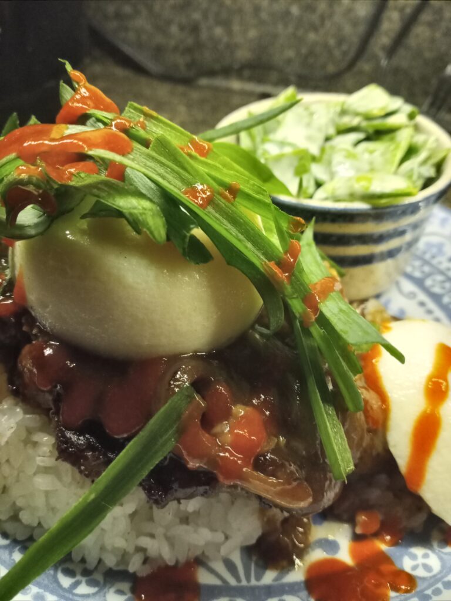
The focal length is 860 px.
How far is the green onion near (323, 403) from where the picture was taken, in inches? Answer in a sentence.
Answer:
The depth of the green onion near (323, 403) is 7.3 inches.
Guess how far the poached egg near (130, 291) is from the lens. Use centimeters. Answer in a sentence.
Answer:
From where the picture was taken, the poached egg near (130, 291) is about 17.8 centimeters away.
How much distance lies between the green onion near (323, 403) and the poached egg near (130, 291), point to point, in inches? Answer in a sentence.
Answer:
A string stretched from the green onion near (323, 403) to the poached egg near (130, 291) would measure 1.9 inches.
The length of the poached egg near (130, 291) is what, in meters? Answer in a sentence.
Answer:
From one end to the other, the poached egg near (130, 291) is roughly 0.052 meters.
